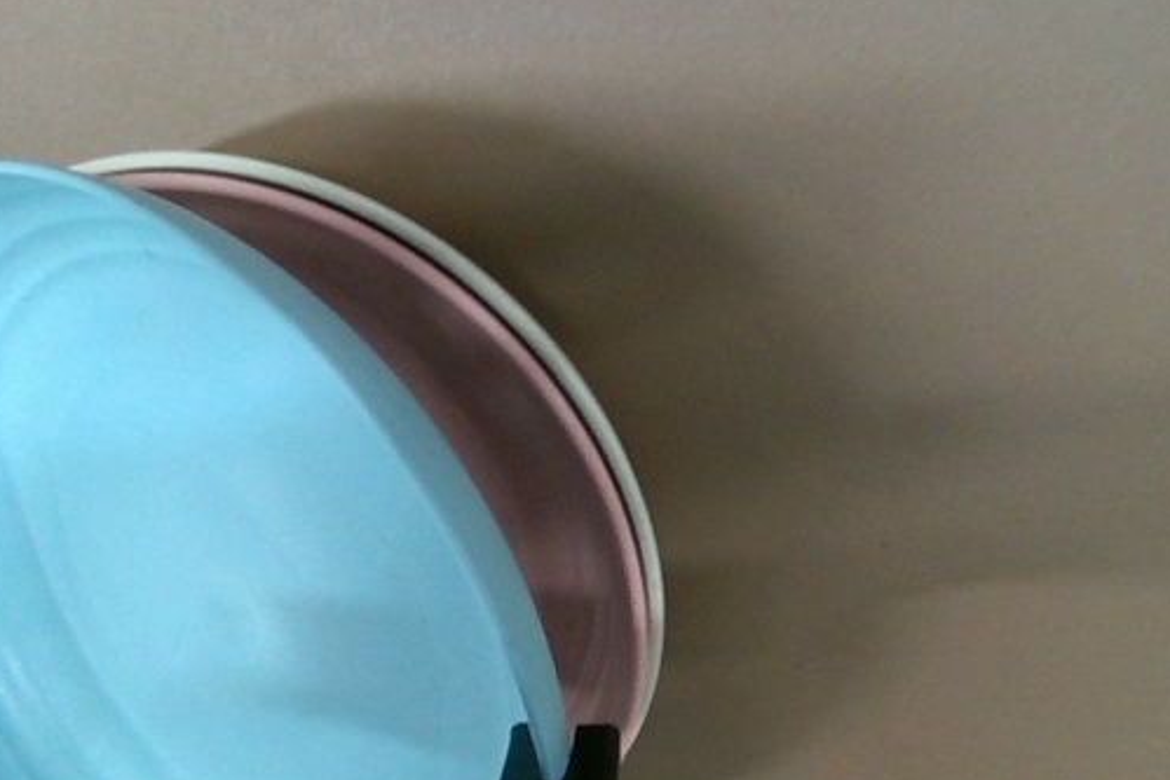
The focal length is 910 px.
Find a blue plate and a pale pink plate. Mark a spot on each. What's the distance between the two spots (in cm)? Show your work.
Blue plate: pixel (177, 553), depth ≈ 18.7 cm
Pale pink plate: pixel (538, 497), depth ≈ 19.3 cm
Gap across the image ≈ 7.5 cm
Depth gap = 19.3 - 18.7 = 0.6 cm
Straight-line distance = √(gap across the image² + depth gap²) = √(7.5² + 0.6²) = 7.5 cm
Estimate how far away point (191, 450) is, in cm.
17.4
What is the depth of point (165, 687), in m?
0.20
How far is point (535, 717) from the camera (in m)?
0.14
